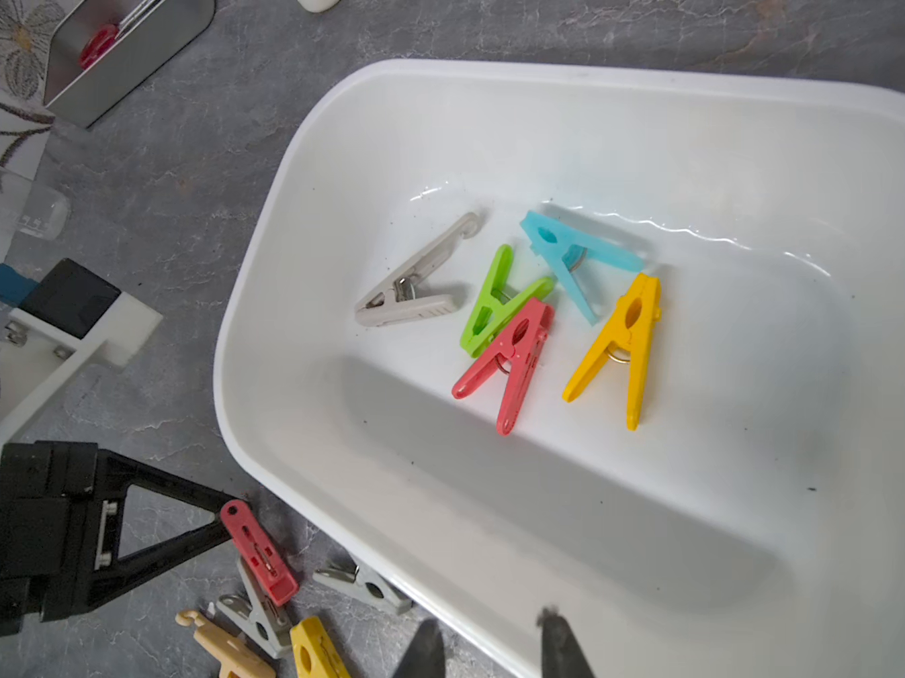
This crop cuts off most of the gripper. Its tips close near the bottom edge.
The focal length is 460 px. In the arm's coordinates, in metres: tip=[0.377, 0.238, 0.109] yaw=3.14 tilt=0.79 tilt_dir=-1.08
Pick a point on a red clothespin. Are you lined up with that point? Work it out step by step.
Red clothespin: pixel (260, 555)
Where the gripper would land if lowered vertically: (585, 583)
Gap right in the image ≈ -0.172 m
Gap up in the image ≈ 0.000 m
Image right, in the arm's axes = (cos(yaw), sin(yaw)) = (cos(3.14), sin(3.14)) = (-1.000, 0.002)
Image up, in the arm's axes = (-sin(yaw), cos(yaw)) = (-0.002, -1.000)
Move = gap right · image right + gap up · image up = -0.172 · (-1.000, 0.002) + 0.000 · (-0.002, -1.000) = (0.172, 0.000) m
New position = tip + move = (0.377, 0.238) + (0.172, 0.000) = (0.549, 0.238) m
Length of the move = √(0.172² + 0.000²) = 0.172 m
Lined up (within 0.02 m)? 0.172 ≥ 0.02, so no
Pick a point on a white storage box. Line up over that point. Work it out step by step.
White storage box: pixel (317, 139)
Where the gripper would land if lowered vertically: (585, 583)
Gap right in the image ≈ -0.096 m
Gap up in the image ≈ 0.170 m
Image right, in the arm's axes = (cos(yaw), sin(yaw)) = (cos(3.14), sin(3.14)) = (-1.000, 0.002)
Image up, in the arm's axes = (-sin(yaw), cos(yaw)) = (-0.002, -1.000)
Move = gap right · image right + gap up · image up = -0.096 · (-1.000, 0.002) + 0.170 · (-0.002, -1.000) = (0.096, -0.170) m
New position = tip + move = (0.377, 0.238) + (0.096, -0.170) = (0.473, 0.068) m
Length of the move = √(0.096² + (-0.170)²) = 0.195 m
Lined up already (within 0.02 m)? 0.195 ≥ 0.02, so no
